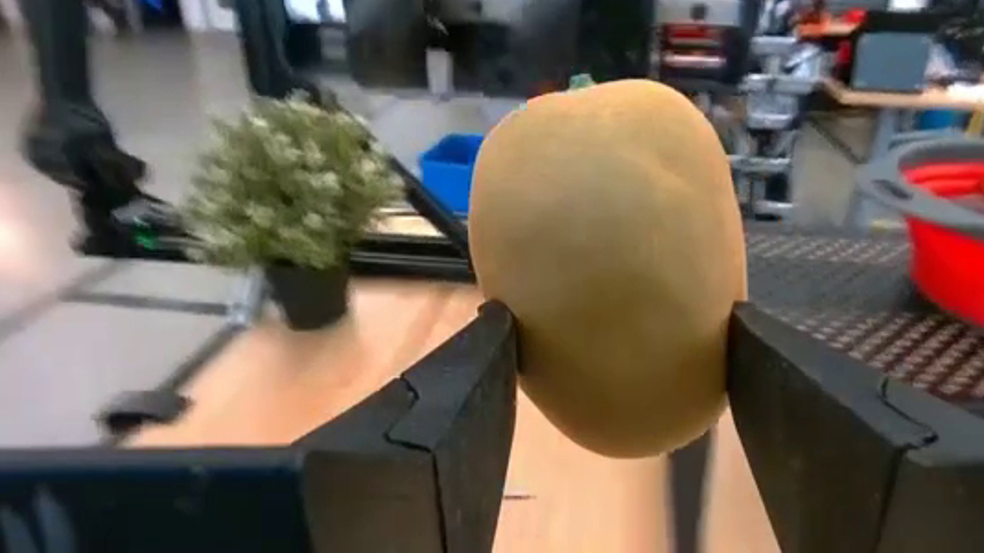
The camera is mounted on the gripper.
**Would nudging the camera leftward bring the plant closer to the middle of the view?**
yes

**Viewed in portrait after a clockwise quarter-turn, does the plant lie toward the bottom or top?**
top

